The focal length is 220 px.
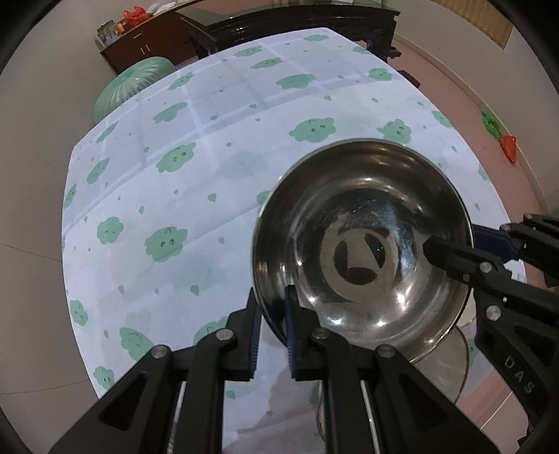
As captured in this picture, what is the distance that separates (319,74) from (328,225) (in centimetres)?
33.6

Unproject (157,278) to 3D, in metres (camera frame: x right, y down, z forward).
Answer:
(-0.147, 0.050, 0.239)

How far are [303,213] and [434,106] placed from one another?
1.307 feet

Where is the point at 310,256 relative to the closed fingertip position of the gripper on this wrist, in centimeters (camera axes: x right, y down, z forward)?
(2.4, -2.3, 0.8)

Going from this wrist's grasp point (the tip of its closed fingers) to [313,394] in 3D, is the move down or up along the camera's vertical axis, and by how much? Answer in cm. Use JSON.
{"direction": "down", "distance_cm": 14.0}

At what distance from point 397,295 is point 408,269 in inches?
0.78

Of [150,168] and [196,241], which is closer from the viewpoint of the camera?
[196,241]

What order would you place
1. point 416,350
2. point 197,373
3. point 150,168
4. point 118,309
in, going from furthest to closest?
point 150,168, point 118,309, point 416,350, point 197,373

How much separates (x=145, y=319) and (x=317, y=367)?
254 mm

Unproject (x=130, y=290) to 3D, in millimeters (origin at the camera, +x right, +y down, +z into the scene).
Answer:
(-196, 71, 239)

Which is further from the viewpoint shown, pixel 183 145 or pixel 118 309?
pixel 183 145

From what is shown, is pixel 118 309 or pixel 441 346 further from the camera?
pixel 118 309

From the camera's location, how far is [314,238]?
0.138m

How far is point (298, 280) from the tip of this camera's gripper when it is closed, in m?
0.018

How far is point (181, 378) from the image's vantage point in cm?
6.4

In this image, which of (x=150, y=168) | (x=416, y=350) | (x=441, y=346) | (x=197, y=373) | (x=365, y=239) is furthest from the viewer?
(x=150, y=168)

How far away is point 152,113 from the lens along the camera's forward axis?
0.321 metres

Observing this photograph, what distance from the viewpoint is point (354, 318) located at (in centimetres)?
13.3

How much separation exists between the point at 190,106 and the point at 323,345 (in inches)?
15.89

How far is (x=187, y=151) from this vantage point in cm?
28.1

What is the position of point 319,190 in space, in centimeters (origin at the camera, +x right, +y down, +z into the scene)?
(2.8, -3.0, 12.7)

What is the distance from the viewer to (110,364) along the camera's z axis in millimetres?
215

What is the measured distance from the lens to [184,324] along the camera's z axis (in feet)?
0.734

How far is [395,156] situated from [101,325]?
0.407 meters

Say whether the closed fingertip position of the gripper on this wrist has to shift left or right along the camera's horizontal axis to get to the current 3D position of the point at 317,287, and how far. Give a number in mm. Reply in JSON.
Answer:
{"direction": "right", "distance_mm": 29}

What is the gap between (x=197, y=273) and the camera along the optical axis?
0.236 m

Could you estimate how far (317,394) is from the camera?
18.9cm
